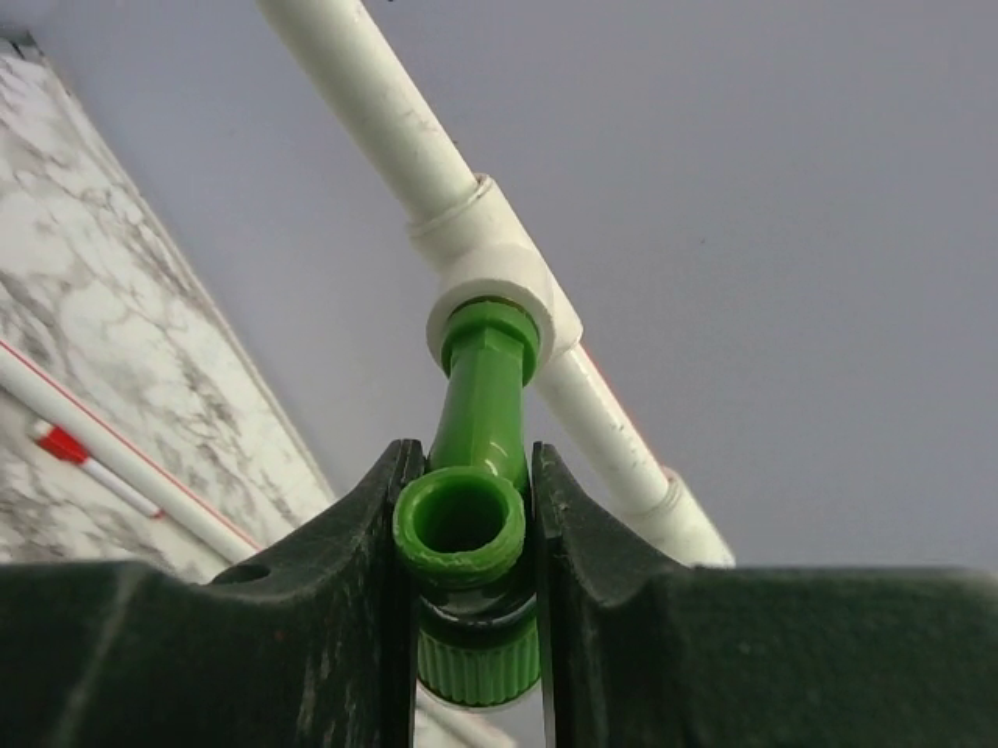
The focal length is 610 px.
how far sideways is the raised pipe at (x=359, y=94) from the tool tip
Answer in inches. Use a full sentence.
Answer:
The arm's lateral step to align the jaws with the raised pipe at (x=359, y=94) is 1.4 in left.
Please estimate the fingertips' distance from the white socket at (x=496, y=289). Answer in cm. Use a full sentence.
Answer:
Measured at the fingertips, my distance to the white socket at (x=496, y=289) is 5.2 cm.
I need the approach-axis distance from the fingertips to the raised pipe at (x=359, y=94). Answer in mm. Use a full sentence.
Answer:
In the gripper's forward direction, the gap from the tips to the raised pipe at (x=359, y=94) measures 90 mm.
